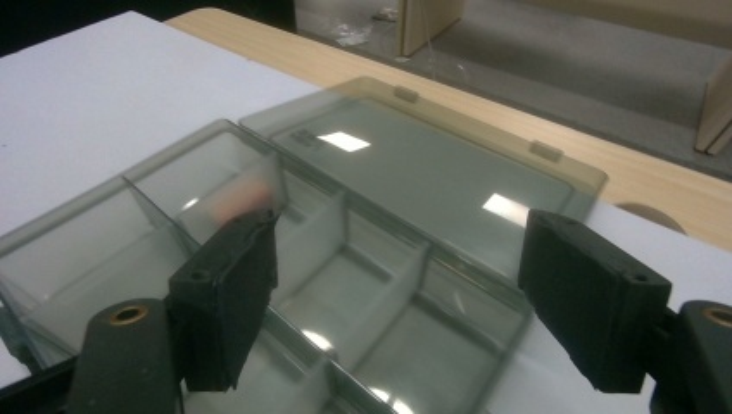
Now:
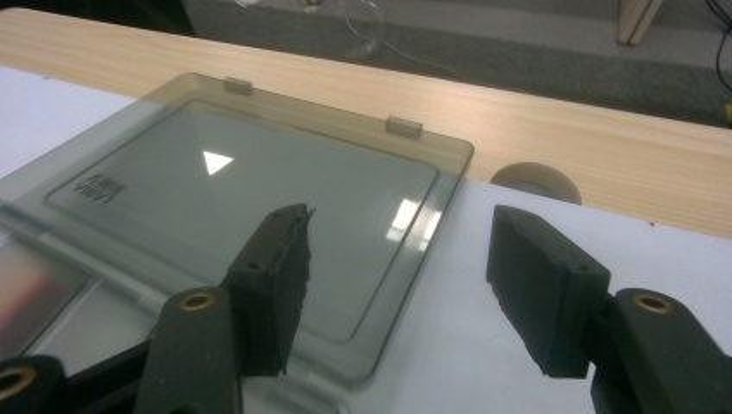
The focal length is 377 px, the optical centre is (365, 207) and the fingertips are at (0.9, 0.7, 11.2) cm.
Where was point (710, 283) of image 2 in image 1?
out of view
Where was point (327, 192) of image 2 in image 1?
[479, 185]
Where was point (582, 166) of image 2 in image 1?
[688, 214]
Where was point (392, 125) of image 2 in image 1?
[537, 147]
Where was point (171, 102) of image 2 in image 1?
[349, 95]
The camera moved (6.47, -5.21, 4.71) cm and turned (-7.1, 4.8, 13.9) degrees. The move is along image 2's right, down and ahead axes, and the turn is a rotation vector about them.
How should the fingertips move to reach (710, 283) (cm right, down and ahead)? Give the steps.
In image 1: out of view, so can't triangulate
Depth by eye ~ 15.5 cm
Right of the camera = (x - centre x) * depth / focal length = (710 - 365) * 15.5 / 377 = 14.2 cm
Down from the camera = (y - centre y) * depth / focal length = (283 - 207) * 15.5 / 377 = 3.1 cm
Offset = (right, down, depth) - fingertips = (14.2, 3.1, 15.5) - (0.9, 0.7, 11.2) = (13.3, 2.4, 4.3) cm
Between the fingers? no
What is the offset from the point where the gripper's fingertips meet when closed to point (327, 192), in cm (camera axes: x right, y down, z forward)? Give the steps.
In image 1: (479, 185)
Lens distortion: small
Corrected for the turn = (479, 185) rotated by (7.1, -4.8, -13.9) degrees = (433, 116)
Parallax in x = 433 - 327 = 106 px
Pixels from centre = 433 - 365 = 68 px
Depth = (focal length * move right - pixels from centre * move ahead) / parallax = (377 * 6.47 - 68 * 4.71) / 106 = (2439.19 - 320.28) / 106 = 2118.91 / 106 = 20.0 cm
Right of the camera = (x - centre x) * depth / focal length = (327 - 365) * 20.0 / 377 = -2.0 cm
Down from the camera = (y - centre y) * depth / focal length = (192 - 207) * 20.0 / 377 = -0.8 cm
Offset = (right, down, depth) - fingertips = (-2.0, -0.8, 20.0) - (0.9, 0.7, 11.2) = (-2.9, -1.5, 8.8) cm
Between the fingers? no
